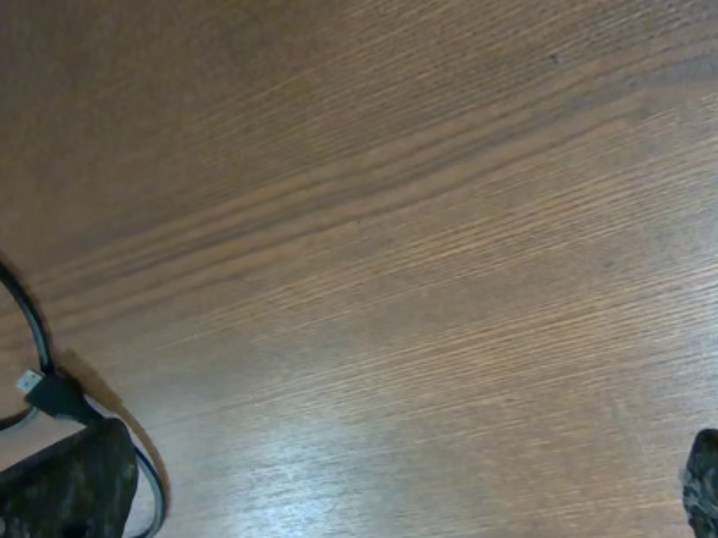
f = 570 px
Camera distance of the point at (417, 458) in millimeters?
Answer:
298 mm.
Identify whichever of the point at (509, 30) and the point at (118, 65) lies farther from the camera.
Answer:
The point at (118, 65).
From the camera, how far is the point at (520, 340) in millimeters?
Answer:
258 mm.
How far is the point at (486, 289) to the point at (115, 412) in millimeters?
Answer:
236 mm.
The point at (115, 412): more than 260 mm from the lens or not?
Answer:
Yes.
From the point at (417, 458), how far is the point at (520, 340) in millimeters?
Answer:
88 mm.
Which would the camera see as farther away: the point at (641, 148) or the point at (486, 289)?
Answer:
The point at (486, 289).
